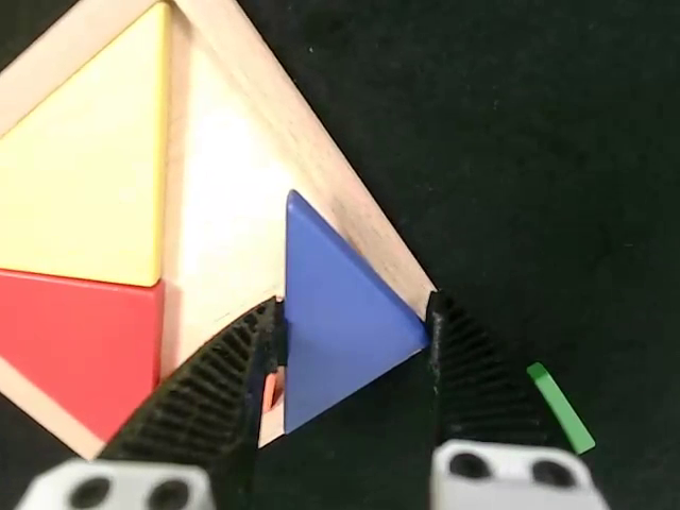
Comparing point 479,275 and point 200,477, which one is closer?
point 200,477

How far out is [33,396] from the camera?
152 millimetres

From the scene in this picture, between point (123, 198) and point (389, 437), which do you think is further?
point (389, 437)

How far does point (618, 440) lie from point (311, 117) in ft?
0.53

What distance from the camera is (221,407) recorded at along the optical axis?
0.09 meters

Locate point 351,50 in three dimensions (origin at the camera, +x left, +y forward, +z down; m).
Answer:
(-0.004, 0.121, -0.050)

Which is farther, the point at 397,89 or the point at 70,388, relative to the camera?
the point at 70,388

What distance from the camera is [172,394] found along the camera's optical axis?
3.73 inches

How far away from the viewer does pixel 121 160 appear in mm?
126

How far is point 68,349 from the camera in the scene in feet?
0.48

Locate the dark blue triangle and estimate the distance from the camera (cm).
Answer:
[340, 318], 12.9 cm

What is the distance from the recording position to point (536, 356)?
0.16 meters

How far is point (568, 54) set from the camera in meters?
0.12

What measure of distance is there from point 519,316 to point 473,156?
0.06 metres

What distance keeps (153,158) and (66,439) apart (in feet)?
0.33

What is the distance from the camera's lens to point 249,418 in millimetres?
91

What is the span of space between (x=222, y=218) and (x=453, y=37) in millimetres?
77

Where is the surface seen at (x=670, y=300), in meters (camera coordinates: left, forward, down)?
(-0.109, 0.157, 0.017)
